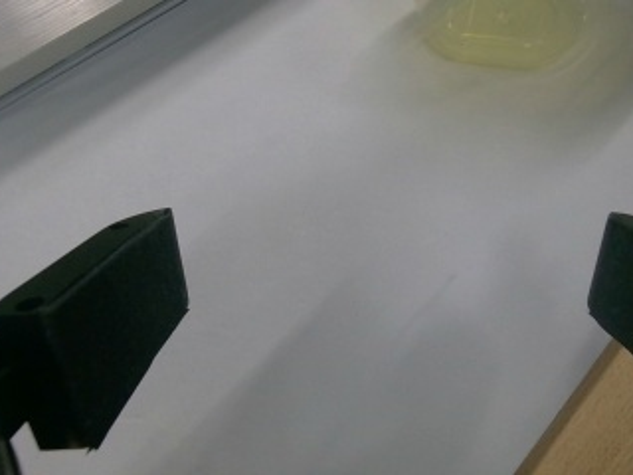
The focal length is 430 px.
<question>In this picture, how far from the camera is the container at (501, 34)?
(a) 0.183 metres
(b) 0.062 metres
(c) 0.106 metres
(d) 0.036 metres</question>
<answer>(a) 0.183 metres</answer>
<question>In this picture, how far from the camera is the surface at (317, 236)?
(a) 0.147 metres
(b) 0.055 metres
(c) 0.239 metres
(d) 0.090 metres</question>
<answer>(a) 0.147 metres</answer>
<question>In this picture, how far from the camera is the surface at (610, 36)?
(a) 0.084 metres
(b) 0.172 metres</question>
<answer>(b) 0.172 metres</answer>
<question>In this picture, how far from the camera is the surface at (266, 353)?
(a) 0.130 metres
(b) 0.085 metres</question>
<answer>(a) 0.130 metres</answer>
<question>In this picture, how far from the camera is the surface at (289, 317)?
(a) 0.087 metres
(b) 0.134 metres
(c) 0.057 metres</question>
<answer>(b) 0.134 metres</answer>
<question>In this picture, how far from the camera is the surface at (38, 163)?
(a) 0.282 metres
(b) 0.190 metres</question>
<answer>(b) 0.190 metres</answer>
